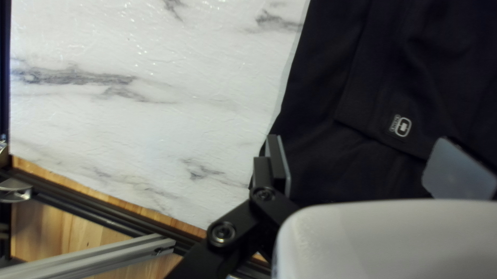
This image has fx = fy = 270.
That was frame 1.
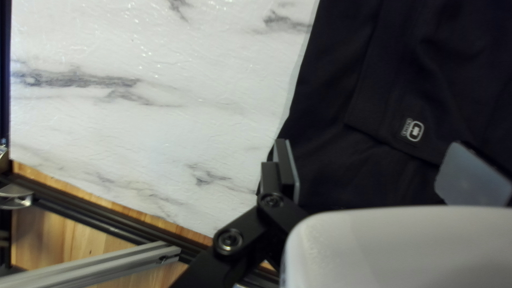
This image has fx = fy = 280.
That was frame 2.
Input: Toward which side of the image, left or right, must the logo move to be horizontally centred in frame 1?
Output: Left
